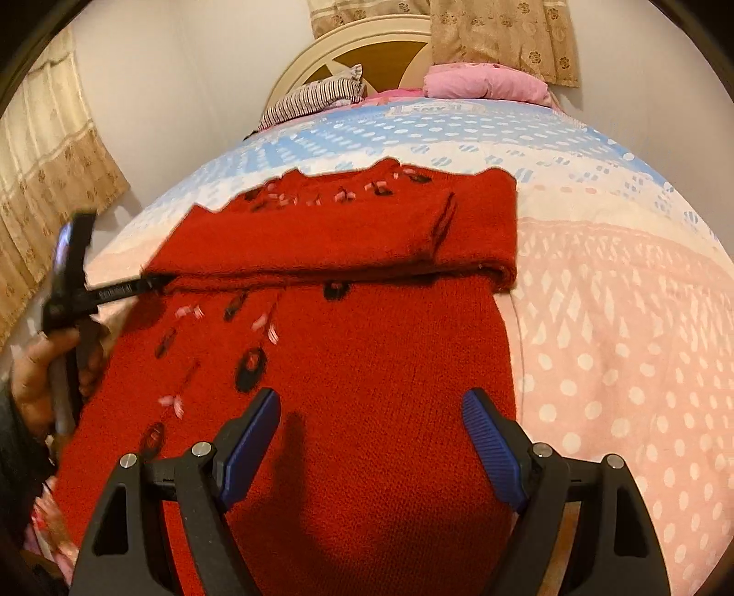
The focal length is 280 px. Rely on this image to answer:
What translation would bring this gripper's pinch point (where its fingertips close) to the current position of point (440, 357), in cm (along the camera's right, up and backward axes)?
(3.3, 1.7, -0.2)

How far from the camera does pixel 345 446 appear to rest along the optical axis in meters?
0.11

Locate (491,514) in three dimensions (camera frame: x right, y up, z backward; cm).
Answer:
(4.4, -7.2, -7.8)

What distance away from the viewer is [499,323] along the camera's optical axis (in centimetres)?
13.6

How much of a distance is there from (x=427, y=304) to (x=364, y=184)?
0.21 metres

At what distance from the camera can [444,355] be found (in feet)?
0.43

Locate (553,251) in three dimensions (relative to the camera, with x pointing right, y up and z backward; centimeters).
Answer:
(14.1, 5.1, -18.2)

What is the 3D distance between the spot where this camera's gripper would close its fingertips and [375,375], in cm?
1.0

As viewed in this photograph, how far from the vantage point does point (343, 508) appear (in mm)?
92

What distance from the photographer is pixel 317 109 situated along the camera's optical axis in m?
1.16

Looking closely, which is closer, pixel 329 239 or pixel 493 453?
pixel 493 453

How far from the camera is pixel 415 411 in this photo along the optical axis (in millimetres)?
116

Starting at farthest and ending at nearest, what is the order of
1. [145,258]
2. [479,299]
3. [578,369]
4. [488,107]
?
[488,107] > [145,258] > [479,299] > [578,369]

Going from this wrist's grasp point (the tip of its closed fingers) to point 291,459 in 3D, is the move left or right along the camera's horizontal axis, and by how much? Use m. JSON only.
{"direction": "left", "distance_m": 0.036}

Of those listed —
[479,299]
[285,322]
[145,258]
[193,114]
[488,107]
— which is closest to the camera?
[479,299]

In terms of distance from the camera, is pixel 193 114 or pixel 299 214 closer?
pixel 299 214

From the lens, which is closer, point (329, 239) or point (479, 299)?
point (479, 299)

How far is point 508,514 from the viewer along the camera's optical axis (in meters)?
0.07

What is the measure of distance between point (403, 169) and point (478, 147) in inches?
5.57

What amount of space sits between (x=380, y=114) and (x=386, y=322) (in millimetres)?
811

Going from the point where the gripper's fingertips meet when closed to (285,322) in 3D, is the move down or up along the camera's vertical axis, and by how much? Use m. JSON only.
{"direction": "up", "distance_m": 0.033}

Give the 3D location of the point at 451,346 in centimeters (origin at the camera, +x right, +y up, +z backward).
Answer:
(4.0, -1.4, -13.4)

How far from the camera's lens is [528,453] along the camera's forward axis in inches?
2.65

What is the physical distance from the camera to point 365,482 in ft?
0.32

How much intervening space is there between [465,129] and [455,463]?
573 millimetres

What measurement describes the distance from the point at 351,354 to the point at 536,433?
97 millimetres

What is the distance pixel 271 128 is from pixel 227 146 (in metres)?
0.98
